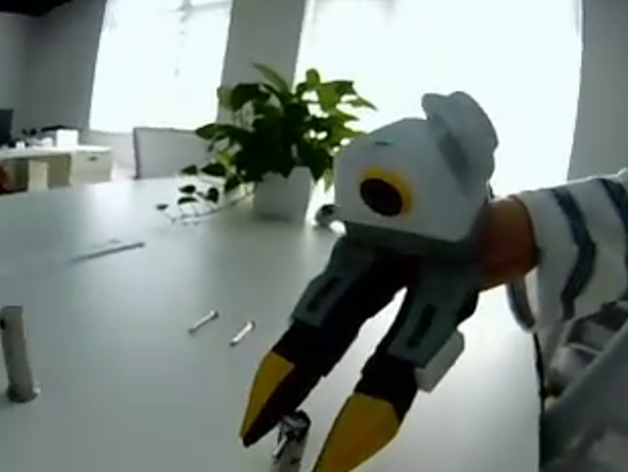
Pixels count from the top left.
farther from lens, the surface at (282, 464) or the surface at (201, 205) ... the surface at (201, 205)
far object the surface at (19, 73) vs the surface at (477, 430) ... the surface at (19, 73)
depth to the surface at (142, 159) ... 166 cm
